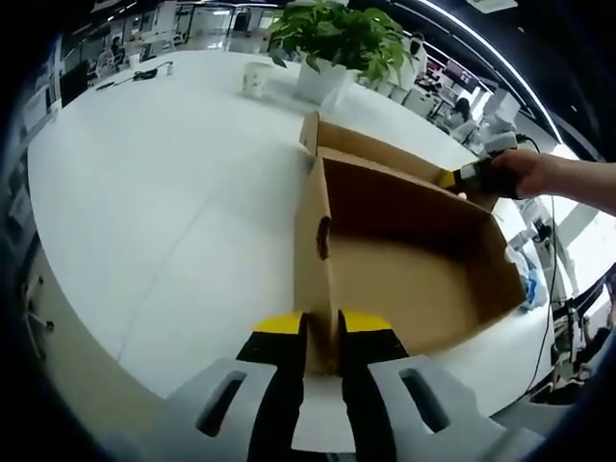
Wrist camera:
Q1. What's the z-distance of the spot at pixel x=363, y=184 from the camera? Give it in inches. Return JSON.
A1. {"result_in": 7.1}

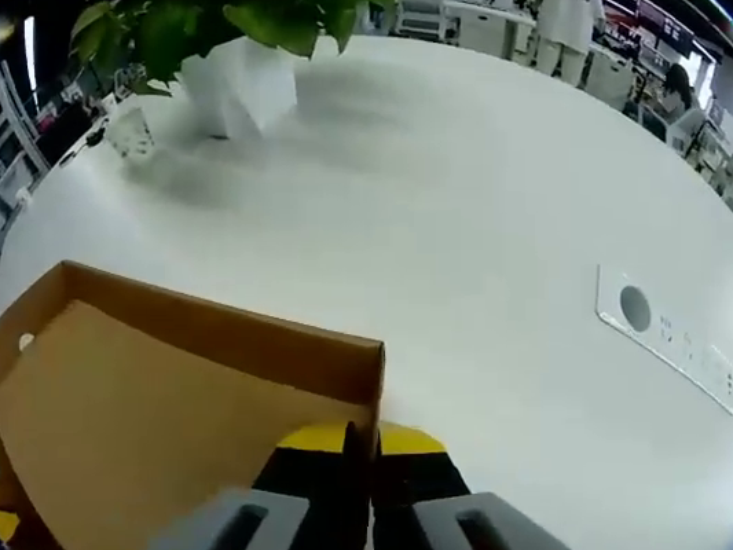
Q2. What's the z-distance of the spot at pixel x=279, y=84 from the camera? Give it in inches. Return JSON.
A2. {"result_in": 11.4}

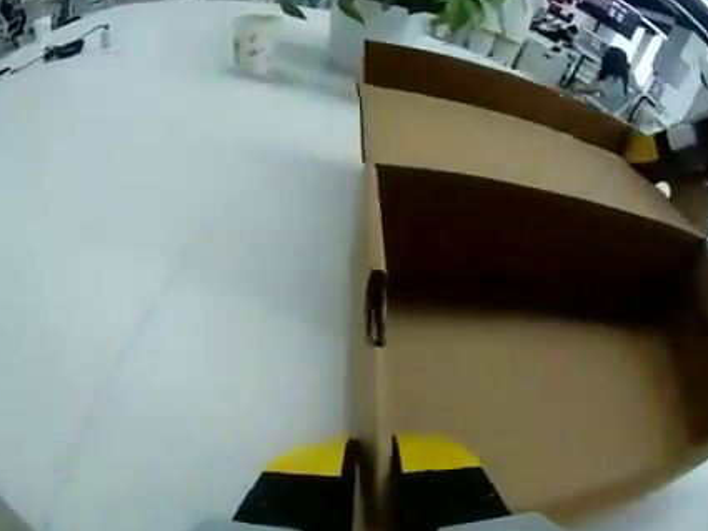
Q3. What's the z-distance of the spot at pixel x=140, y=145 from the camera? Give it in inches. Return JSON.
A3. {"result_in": 11.3}

